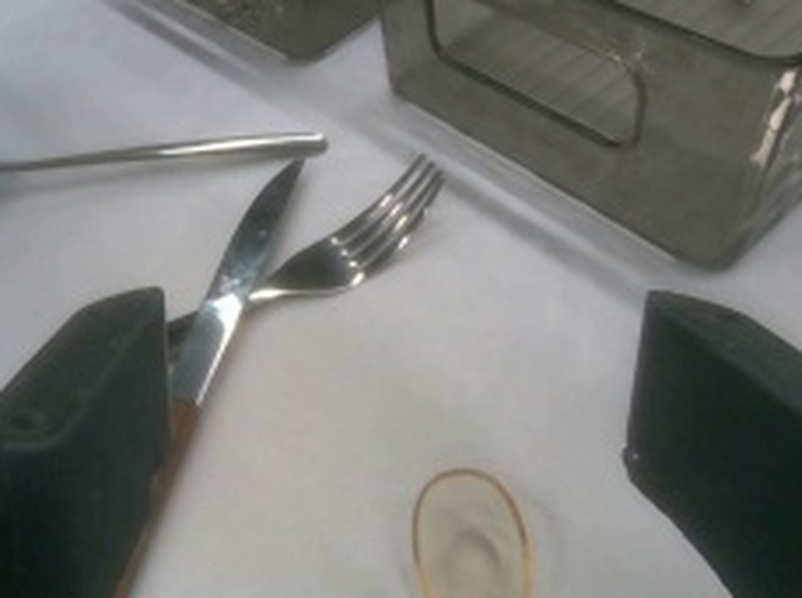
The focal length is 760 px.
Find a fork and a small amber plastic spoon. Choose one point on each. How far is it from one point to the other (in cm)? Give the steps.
Fork: pixel (341, 260), depth ≈ 25.4 cm
Small amber plastic spoon: pixel (474, 557), depth ≈ 18.8 cm
Difference in the image plane ≈ 8.3 cm
Depth difference = 25.4 - 18.8 = 6.6 cm
Straight-line distance = √(difference in the image plane² + depth difference²) = √(8.3² + 6.6²) = 10.6 cm
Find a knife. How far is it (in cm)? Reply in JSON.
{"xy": [232, 281], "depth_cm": 25.1}
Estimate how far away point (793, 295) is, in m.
0.220
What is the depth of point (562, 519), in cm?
19.1
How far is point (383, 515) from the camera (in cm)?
19.9
